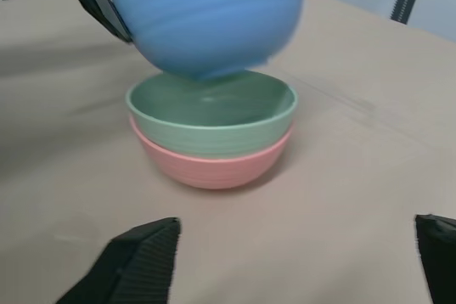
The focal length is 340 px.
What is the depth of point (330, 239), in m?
0.268
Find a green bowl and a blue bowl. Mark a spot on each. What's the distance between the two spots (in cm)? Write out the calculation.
Green bowl: pixel (178, 125), depth ≈ 22.7 cm
Blue bowl: pixel (199, 33), depth ≈ 21.6 cm
Difference in the image plane ≈ 6.0 cm
Depth difference = 22.7 − 21.6 = 1.1 cm
Total distance = √(difference in the image plane² + depth difference²) = √(6.0² + 1.1²) = 6.1 cm
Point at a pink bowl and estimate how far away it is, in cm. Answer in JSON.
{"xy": [200, 173], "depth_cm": 25.5}
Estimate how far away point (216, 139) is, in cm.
23.4
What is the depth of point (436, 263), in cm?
8.5
